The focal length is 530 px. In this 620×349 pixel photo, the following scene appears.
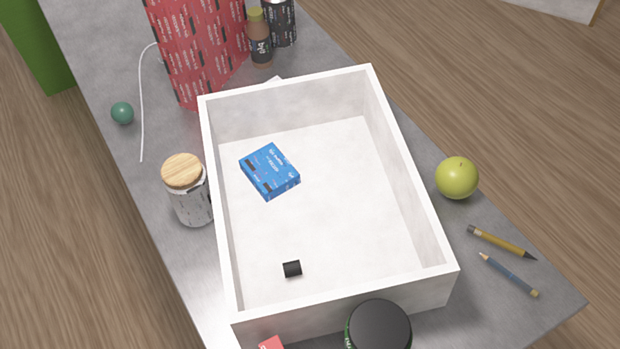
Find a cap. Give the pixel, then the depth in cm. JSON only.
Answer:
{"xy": [292, 269], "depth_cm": 79.8}

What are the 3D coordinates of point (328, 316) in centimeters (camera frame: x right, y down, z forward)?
(2.4, 19.0, 71.0)

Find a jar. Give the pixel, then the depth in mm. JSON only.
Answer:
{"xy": [188, 189], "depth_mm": 793}

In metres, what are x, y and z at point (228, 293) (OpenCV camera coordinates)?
(-0.105, 0.151, 0.679)

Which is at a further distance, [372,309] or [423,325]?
[423,325]

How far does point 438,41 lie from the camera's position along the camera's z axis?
2.050m

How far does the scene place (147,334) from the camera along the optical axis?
4.667 ft

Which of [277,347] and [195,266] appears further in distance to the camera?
[195,266]

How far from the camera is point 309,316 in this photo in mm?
695

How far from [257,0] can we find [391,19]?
103.9 cm

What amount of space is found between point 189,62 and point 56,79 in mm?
1229

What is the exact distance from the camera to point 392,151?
0.843 metres

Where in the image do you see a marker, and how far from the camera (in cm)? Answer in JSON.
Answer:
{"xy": [499, 242], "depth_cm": 82.4}

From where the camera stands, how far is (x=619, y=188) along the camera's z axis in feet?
5.326

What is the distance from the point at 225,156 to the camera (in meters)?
0.958

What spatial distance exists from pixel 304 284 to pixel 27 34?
1.473 meters

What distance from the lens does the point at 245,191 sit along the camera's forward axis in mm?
912

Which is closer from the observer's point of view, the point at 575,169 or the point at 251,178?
the point at 251,178

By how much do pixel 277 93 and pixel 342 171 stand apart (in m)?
0.174

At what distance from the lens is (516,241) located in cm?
83.6
